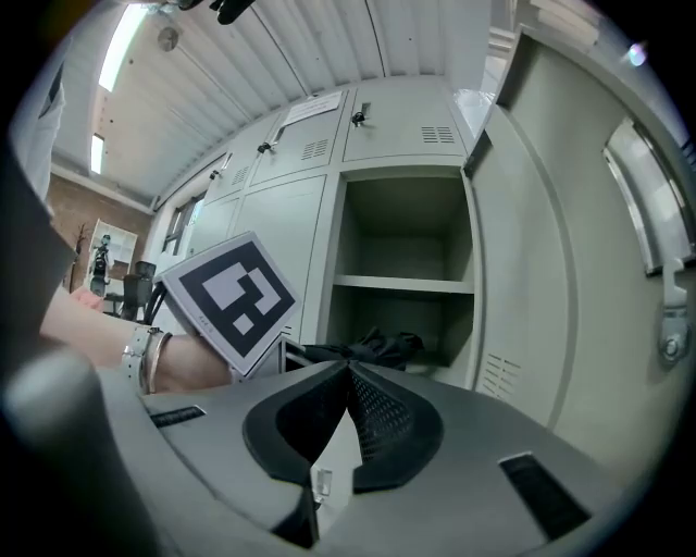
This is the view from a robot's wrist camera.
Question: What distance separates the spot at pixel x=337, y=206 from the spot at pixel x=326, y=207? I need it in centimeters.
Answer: Close to 2.1 cm.

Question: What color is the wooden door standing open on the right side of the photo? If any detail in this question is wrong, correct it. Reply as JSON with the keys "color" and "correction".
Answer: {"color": "light grey", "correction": "The door looks like metal, not wood."}

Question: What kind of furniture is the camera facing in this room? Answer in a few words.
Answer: A bank of metal lockers

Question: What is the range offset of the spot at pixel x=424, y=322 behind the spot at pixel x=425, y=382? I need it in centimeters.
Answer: It's 49.9 cm farther away.

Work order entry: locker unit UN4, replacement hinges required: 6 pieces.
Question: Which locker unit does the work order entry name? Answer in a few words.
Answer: Locker unit UN4

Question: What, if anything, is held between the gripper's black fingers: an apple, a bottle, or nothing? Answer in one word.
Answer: Nothing

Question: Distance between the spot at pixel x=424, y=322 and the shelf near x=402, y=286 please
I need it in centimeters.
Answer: Looks like 37.6 cm.

